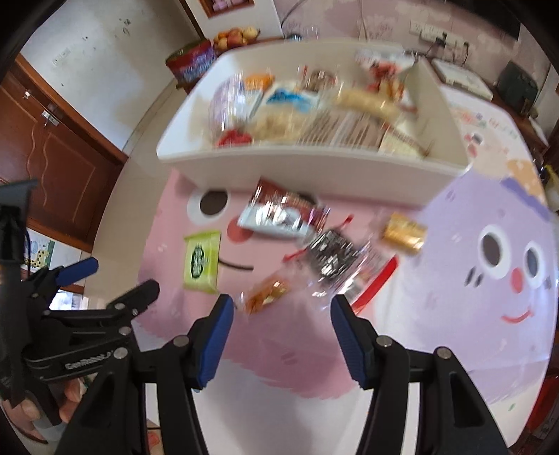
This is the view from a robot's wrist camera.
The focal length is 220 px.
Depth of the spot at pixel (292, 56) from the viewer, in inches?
I'd say 10.6 inches.
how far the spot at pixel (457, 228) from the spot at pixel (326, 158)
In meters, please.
I get 0.172 meters.
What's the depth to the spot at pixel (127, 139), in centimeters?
Approximately 152.9 centimeters.
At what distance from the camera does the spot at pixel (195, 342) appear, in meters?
0.074 meters from the camera.
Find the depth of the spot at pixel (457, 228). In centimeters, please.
Looks like 18.3 centimeters.
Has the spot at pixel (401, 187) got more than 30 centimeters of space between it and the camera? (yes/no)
no
